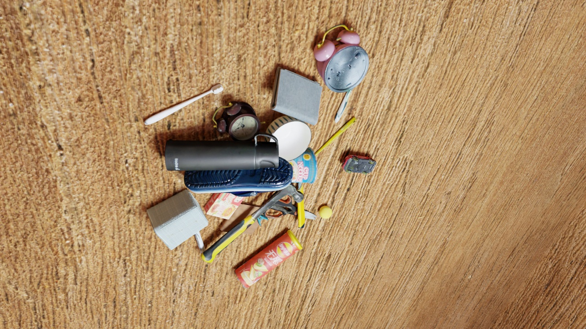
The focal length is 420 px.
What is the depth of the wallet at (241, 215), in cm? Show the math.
Opposite edges: (220, 225), (259, 225)
Actual size parallel to the image plane ≈ 11.0 cm
Apparent size = 259 - 220 = 39 px
Depth = focal length * actual size / apparent size = 420 * 11.0 / 39 = 118.5 cm
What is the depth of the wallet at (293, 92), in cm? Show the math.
Opposite edges: (273, 87), (319, 105)
Actual size parallel to the image plane ≈ 11.4 cm
Apparent size = sqrt((319 - 273)^2 + (105 - 87)^2) = 49 px
Depth = focal length * actual size / apparent size = 420 * 11.4 / 49 = 97.7 cm
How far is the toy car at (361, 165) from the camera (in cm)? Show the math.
Opposite edges: (343, 162), (375, 165)
Actual size parallel to the image plane ≈ 9.5 cm
Apparent size = sqrt((375 - 343)^2 + (165 - 162)^2) = 32 px
Depth = focal length * actual size / apparent size = 420 * 9.5 / 32 = 124.7 cm
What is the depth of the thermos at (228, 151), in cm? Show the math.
Opposite edges: (164, 158), (278, 150)
Actual size parallel to the image plane ≈ 25.0 cm
Apparent size = sqrt((278 - 164)^2 + (158 - 150)^2) = 114 px
Depth = focal length * actual size / apparent size = 420 * 25.0 / 114 = 92.1 cm
